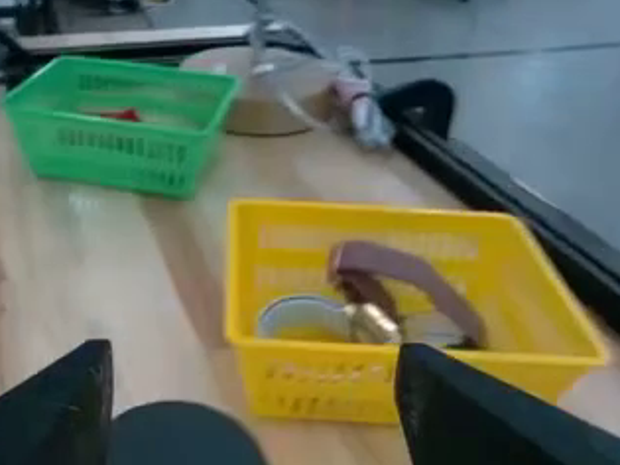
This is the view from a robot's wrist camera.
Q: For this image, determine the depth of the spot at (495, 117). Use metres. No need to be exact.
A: I'd estimate 3.14m.
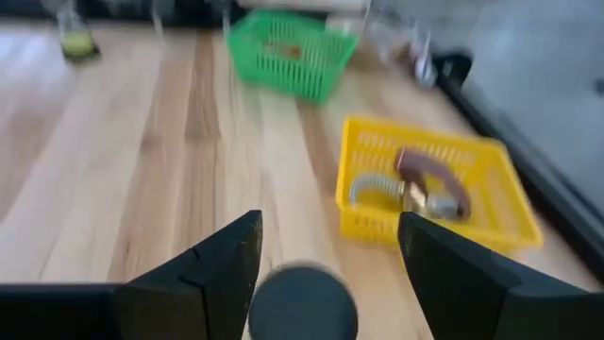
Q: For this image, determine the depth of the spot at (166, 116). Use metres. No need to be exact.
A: I'd estimate 0.35m.
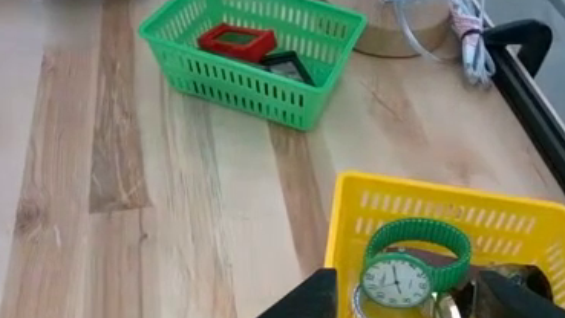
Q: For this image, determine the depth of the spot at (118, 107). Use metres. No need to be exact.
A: I'd estimate 0.43m.
